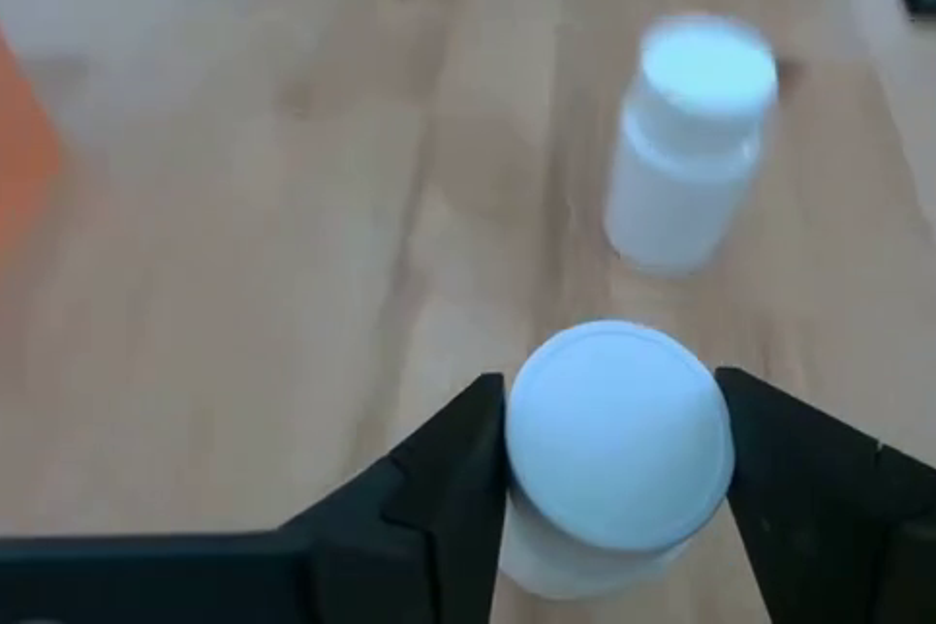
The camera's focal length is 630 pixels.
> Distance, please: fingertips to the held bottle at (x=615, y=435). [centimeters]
1.3
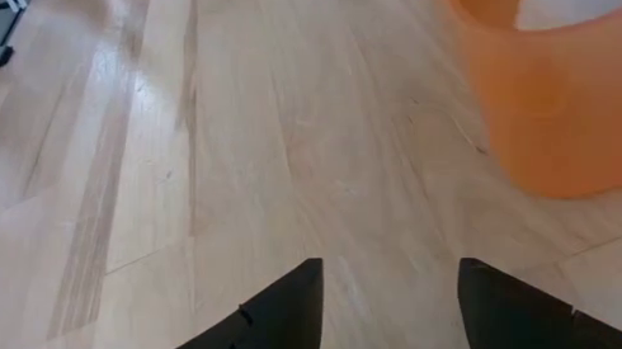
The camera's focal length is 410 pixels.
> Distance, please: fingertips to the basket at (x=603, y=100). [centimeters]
6.4
